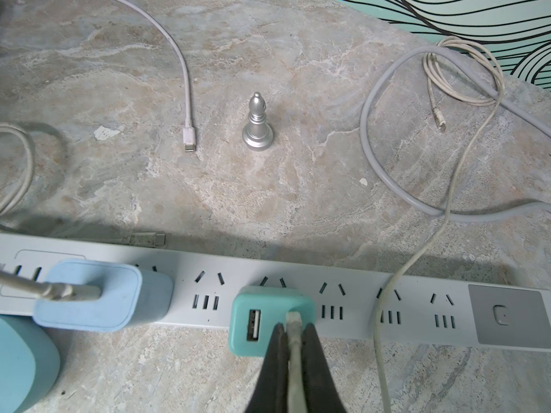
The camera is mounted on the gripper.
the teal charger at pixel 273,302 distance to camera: 11 cm
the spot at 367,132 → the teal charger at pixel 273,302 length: 21 cm
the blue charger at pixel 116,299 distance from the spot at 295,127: 20 cm
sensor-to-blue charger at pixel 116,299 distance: 11 cm
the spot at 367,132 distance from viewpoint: 25 cm
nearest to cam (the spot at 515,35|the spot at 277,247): The spot at 277,247
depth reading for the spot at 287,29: 29 cm
